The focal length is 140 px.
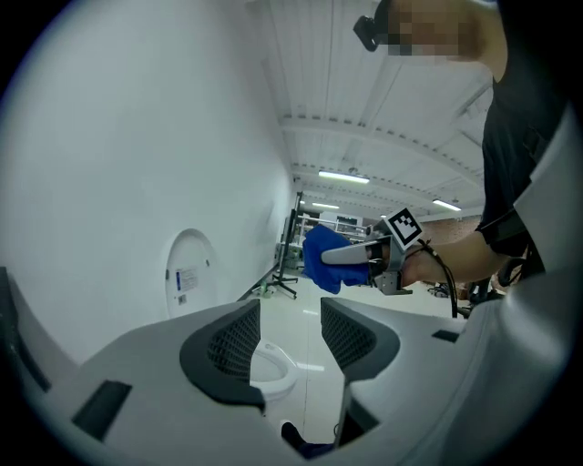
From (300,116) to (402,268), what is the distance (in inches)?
104.41

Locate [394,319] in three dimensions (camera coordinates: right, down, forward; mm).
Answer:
(60, 52, 61)

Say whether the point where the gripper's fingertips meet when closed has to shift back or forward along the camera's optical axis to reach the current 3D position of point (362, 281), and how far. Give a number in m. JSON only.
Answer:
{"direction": "forward", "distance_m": 0.110}

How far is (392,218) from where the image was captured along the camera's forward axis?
0.204m

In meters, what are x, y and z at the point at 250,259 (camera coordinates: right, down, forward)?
(-0.570, 0.397, 1.869)

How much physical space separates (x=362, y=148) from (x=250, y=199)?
8.463 feet

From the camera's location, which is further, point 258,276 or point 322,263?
point 258,276

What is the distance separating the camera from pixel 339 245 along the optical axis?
24.6cm

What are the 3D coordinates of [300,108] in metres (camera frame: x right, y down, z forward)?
(0.137, -1.955, 1.749)

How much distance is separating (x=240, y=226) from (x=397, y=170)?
382.2 centimetres

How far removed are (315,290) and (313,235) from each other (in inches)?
109.44

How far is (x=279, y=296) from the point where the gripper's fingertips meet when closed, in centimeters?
241.4

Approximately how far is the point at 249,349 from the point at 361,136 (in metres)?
2.722

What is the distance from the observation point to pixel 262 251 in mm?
2345

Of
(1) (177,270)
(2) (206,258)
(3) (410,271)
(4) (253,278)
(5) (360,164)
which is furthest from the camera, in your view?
(5) (360,164)

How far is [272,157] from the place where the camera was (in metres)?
2.074

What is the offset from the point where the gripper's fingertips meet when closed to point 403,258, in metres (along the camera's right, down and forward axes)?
(0.178, -0.009, 0.081)

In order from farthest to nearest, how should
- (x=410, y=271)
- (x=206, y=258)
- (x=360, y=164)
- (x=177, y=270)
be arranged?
(x=360, y=164) > (x=206, y=258) > (x=177, y=270) > (x=410, y=271)

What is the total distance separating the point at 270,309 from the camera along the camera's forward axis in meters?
1.838

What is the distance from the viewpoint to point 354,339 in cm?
6.7

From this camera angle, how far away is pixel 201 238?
604 mm

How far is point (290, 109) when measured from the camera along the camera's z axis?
178.3 cm

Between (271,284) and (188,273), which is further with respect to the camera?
(271,284)

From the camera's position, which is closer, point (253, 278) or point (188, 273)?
point (188, 273)

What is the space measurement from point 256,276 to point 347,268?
2.198 metres

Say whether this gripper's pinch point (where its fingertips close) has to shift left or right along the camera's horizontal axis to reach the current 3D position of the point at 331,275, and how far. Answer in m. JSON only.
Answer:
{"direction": "right", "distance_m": 0.062}

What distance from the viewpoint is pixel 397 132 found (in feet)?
5.566
